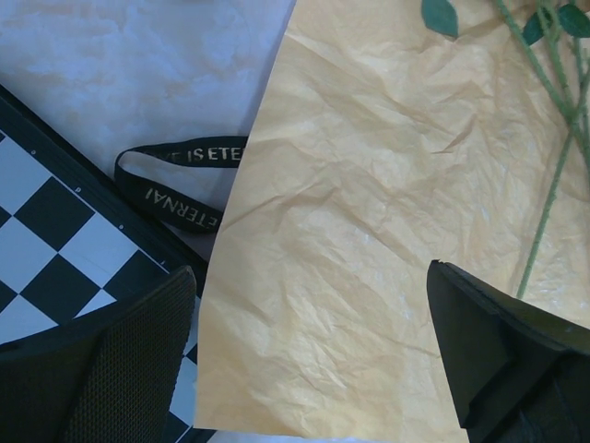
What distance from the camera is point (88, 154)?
11.75 inches

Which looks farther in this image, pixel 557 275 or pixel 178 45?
pixel 557 275

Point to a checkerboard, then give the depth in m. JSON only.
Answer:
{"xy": [2, 231], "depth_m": 0.259}

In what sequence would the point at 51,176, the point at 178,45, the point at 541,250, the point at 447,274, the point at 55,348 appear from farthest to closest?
the point at 541,250 → the point at 178,45 → the point at 51,176 → the point at 447,274 → the point at 55,348

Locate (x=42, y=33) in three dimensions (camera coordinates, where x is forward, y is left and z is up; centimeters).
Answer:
(29.3, 18.0, 13.5)

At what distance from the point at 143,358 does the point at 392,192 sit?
0.795 ft

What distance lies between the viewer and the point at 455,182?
31.8 cm

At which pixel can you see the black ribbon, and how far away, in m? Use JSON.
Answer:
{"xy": [157, 198], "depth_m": 0.299}

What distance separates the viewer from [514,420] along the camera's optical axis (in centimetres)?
8.4

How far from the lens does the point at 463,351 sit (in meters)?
0.11

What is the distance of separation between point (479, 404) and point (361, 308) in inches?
7.87

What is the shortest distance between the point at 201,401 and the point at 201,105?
0.21 metres

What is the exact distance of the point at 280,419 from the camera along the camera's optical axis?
0.26m

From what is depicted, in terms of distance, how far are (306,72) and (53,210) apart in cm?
19.9

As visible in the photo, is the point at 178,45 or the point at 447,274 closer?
the point at 447,274

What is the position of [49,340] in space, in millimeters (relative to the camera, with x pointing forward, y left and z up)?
(82, 49, -24)

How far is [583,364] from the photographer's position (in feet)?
0.20

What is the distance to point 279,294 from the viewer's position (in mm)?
273

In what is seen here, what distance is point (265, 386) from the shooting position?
0.26 metres
